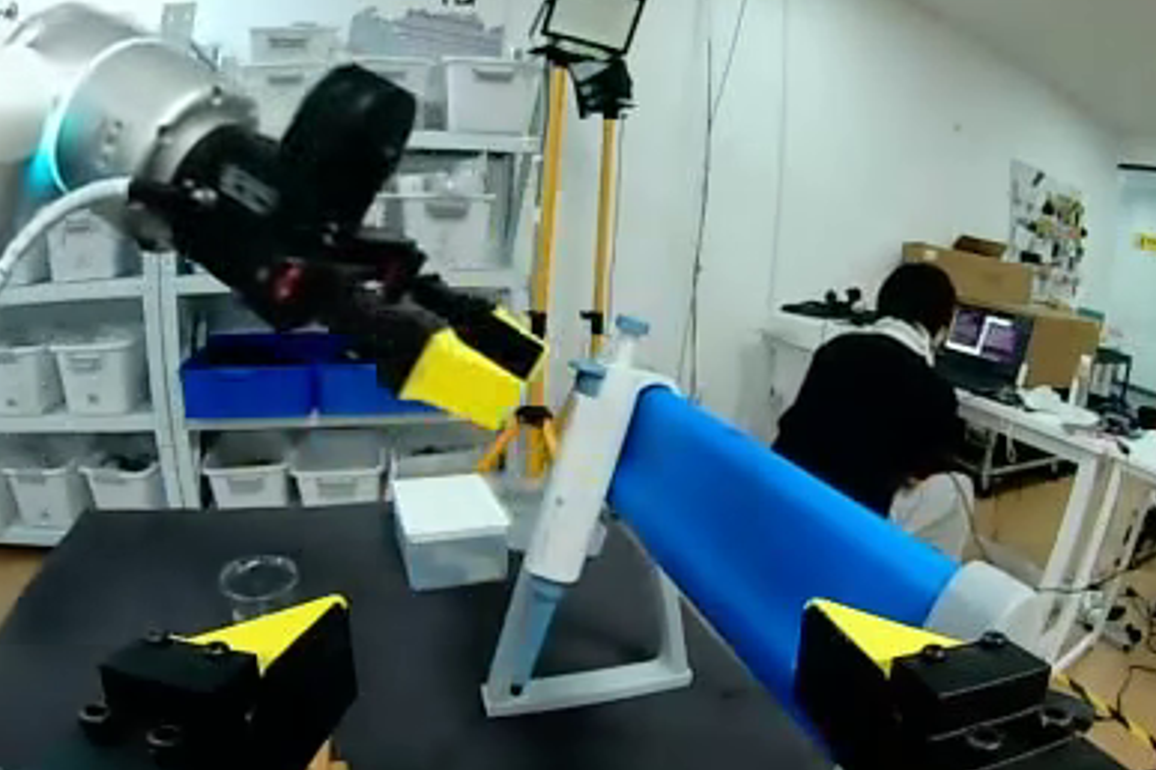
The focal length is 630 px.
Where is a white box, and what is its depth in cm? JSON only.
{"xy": [452, 529], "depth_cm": 58.1}
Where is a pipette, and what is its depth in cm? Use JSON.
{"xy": [563, 490], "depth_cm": 32.1}
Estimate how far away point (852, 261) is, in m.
2.96
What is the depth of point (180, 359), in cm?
164.2
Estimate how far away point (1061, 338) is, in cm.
246.9
